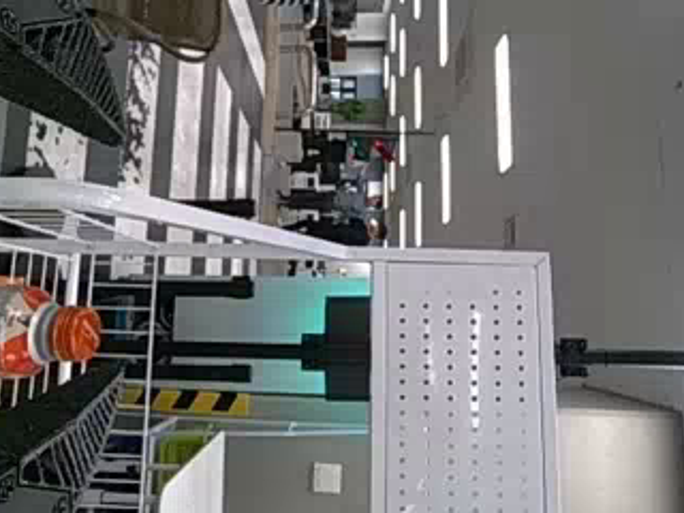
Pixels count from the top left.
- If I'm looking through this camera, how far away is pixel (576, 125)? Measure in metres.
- ~3.16 metres
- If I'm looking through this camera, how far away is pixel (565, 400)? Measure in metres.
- ~2.28 metres
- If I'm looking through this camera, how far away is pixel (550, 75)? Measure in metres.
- ~3.57 metres
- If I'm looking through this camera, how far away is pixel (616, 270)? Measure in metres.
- ~2.63 metres
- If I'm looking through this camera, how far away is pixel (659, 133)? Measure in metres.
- ~2.39 metres
